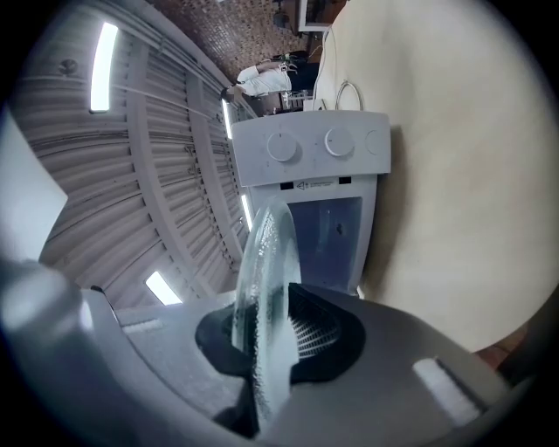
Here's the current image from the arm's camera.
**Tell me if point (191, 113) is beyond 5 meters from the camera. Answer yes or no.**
no

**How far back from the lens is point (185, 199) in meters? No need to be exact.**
about 2.1 meters

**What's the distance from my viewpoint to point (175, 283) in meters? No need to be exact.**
about 1.6 meters

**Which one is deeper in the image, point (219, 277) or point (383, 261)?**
point (219, 277)

